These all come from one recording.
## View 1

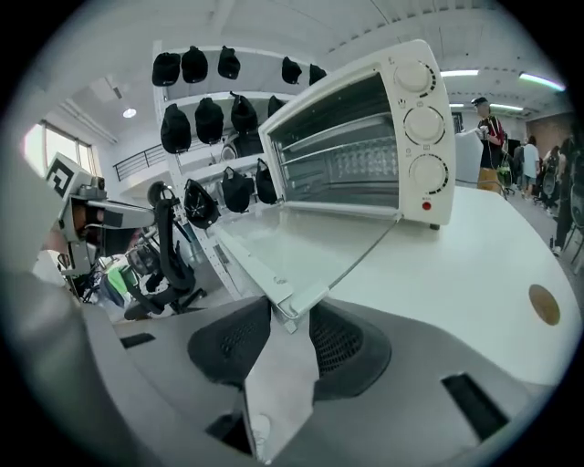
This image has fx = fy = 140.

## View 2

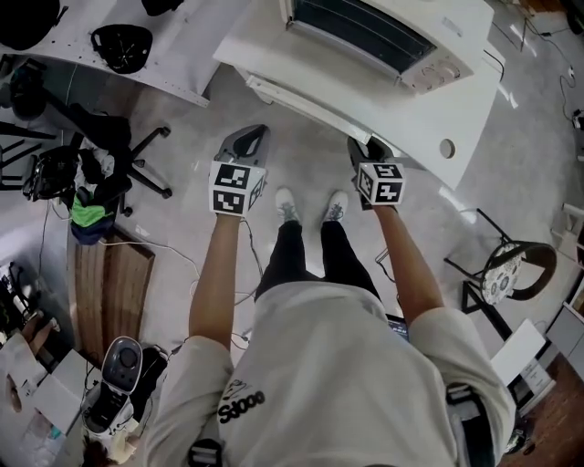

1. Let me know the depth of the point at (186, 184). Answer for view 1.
Around 56.7 centimeters.
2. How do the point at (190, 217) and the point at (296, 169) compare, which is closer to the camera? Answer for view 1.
The point at (296, 169).
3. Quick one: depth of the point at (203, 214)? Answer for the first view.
Around 62.8 centimeters.
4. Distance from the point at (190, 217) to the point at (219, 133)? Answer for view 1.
Around 46.9 centimeters.
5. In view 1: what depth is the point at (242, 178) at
Around 67.7 centimeters.
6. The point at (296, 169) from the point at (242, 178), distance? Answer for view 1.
Around 37.1 centimeters.
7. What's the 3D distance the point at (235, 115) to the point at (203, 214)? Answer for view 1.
Around 57.2 centimeters.
